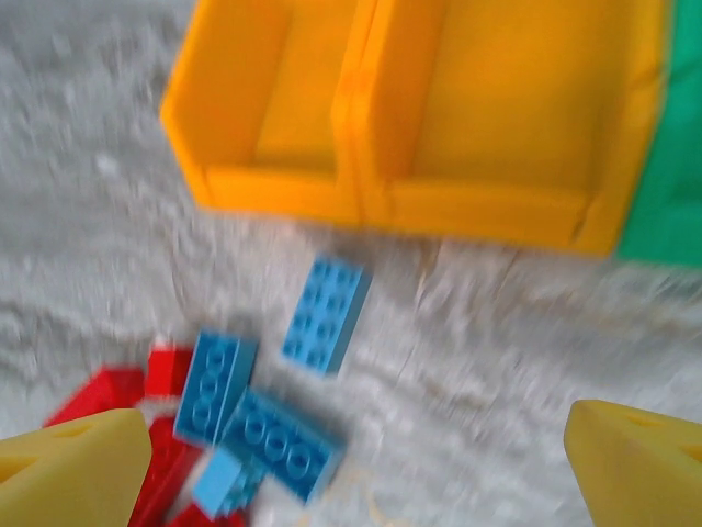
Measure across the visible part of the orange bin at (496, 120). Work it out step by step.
True span ~ 24.0 cm
Edge pixels: (166, 126), (654, 126)
Apparent span = 654 - 166 = 488 px
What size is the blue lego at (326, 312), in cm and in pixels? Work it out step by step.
True span ~ 6.3 cm
Edge pixels: (307, 367), (345, 263)
Apparent span = sqrt((345 - 307)**2 + (367 - 263)**2) = 111 px
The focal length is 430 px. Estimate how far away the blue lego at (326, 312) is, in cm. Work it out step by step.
Distance from the camera = focal length * true span / apparent span = 430 * 6.3 / 111 = 24.4 cm
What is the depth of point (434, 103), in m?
0.266
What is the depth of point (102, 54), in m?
0.411
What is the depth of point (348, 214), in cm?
23.5
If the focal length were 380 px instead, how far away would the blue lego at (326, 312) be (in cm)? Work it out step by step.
Distance from the camera = focal length * true span / apparent span = 380 * 6.3 / 111 = 21.6 cm
